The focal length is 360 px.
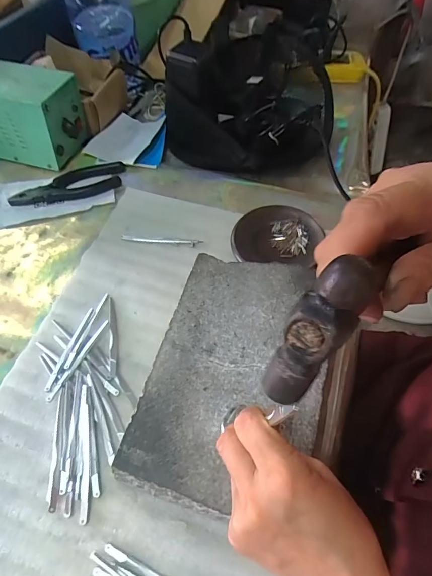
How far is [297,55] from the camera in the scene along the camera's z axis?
67.8 cm

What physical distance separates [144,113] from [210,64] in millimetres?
174

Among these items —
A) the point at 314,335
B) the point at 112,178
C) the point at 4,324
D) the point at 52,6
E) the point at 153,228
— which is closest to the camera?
the point at 314,335

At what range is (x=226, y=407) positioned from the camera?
0.305 metres

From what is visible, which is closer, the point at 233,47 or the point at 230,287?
the point at 230,287

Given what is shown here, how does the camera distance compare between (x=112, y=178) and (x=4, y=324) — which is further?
(x=112, y=178)

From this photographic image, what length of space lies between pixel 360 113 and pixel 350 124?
0.109ft

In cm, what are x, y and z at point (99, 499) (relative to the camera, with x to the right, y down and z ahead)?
(-10.5, 19.2, 30.9)

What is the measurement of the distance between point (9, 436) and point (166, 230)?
303 mm

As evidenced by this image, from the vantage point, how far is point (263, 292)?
37.2 centimetres

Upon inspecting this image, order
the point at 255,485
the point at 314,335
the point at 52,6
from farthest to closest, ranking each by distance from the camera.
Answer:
the point at 52,6, the point at 255,485, the point at 314,335

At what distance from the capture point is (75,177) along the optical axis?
1.774 feet

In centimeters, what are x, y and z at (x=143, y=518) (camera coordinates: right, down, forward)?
(-6.4, 20.3, 30.2)

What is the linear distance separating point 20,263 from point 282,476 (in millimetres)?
416

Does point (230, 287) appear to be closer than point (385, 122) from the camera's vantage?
Yes

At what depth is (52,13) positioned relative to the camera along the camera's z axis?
0.602 m

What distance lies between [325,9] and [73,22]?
1.571 ft

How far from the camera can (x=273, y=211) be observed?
495mm

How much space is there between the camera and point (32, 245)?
0.477m

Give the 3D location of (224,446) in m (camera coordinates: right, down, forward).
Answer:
(0.005, 0.102, 0.226)

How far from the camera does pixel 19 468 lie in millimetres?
320

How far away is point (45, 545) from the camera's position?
11.37 inches

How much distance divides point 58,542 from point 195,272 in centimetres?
27.7
